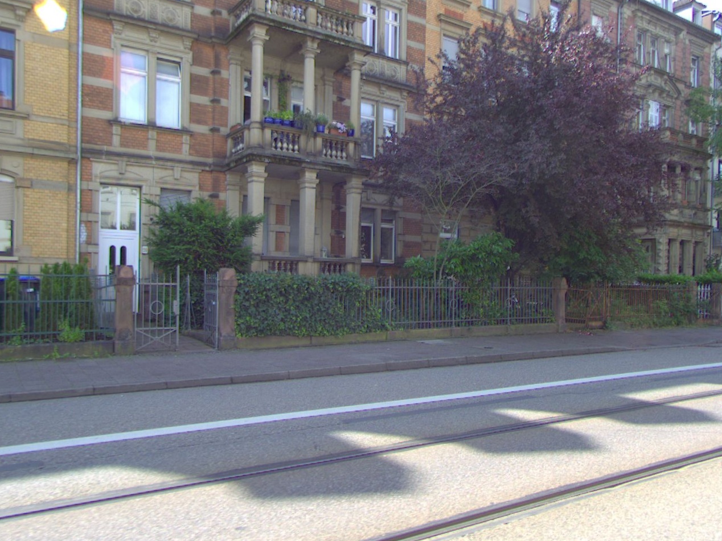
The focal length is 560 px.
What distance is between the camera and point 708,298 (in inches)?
899

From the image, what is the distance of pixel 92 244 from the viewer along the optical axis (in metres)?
15.0

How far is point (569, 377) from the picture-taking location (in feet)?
30.2

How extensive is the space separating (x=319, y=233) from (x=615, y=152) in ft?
29.8

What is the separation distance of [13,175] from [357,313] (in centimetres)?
945

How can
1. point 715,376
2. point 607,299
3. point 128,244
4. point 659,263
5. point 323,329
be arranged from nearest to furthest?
point 715,376 < point 323,329 < point 128,244 < point 607,299 < point 659,263

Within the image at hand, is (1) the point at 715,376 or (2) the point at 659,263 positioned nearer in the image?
(1) the point at 715,376

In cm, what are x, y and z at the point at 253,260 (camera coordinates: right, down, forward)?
(-308, -27, 1572)

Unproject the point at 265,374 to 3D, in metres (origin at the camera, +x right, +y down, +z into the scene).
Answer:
(-1.53, 1.57, 8.73)

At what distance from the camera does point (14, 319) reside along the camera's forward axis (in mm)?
9274

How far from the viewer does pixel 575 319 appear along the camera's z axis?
58.6 feet

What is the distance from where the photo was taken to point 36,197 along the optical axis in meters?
14.0

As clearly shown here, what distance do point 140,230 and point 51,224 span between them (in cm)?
240

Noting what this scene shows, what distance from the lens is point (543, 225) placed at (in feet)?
50.5

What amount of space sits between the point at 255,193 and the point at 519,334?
8.01 meters

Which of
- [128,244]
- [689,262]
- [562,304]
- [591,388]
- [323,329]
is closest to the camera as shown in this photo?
[591,388]

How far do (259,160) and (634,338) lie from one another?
440 inches

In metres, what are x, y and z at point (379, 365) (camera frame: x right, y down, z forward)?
(0.31, 1.62, 10.04)

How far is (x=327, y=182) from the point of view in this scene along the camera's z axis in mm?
19263

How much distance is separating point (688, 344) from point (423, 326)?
6.65 meters

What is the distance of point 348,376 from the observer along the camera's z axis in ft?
28.3

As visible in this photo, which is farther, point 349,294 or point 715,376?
point 349,294

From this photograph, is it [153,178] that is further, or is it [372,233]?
[372,233]
